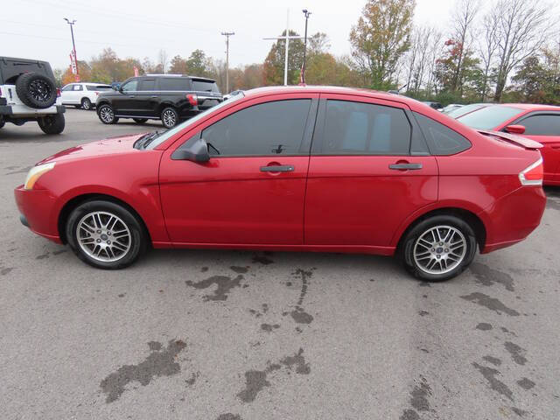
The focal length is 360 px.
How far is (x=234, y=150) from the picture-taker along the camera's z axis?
122 inches

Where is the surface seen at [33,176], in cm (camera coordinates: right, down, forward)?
(-225, -31, 327)

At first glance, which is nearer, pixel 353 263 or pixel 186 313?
pixel 186 313

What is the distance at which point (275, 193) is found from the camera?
309 cm

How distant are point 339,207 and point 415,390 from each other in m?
1.51

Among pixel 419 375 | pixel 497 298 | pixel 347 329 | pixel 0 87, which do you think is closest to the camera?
pixel 419 375

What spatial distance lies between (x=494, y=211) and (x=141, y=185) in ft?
10.3

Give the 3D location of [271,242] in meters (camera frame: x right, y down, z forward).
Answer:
(-0.08, 0.30, 3.30)

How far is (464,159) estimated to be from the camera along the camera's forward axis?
10.2 ft

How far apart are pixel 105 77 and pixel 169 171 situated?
236 ft

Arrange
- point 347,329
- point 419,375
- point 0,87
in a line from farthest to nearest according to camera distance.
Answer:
point 0,87 → point 347,329 → point 419,375

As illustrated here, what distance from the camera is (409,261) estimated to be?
3367 mm

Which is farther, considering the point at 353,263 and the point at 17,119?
the point at 17,119

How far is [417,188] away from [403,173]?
0.18 meters

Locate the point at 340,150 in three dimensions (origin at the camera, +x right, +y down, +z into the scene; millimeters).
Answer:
(526, -518, 3092)

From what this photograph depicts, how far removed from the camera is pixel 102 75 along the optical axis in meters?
66.5

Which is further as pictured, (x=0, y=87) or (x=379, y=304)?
(x=0, y=87)

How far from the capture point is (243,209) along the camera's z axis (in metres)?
3.15

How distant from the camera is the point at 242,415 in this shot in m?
1.95

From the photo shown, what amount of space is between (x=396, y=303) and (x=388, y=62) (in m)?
36.5

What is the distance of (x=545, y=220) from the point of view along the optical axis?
5363 millimetres

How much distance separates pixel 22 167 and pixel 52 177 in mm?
5080

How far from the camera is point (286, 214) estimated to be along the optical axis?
10.4 ft
